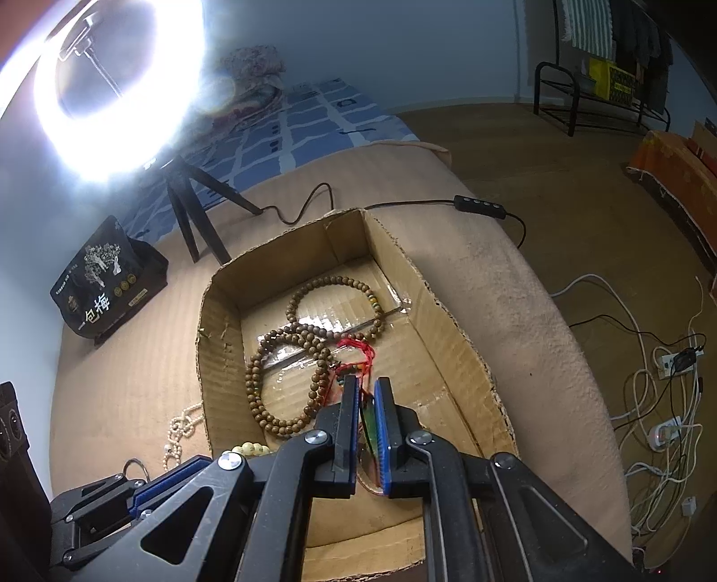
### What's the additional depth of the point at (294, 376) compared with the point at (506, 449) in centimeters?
10.3 centimeters

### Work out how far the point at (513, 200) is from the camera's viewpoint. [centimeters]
74.7 centimeters

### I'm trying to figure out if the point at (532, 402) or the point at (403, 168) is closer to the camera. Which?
the point at (532, 402)

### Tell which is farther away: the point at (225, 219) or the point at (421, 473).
the point at (225, 219)

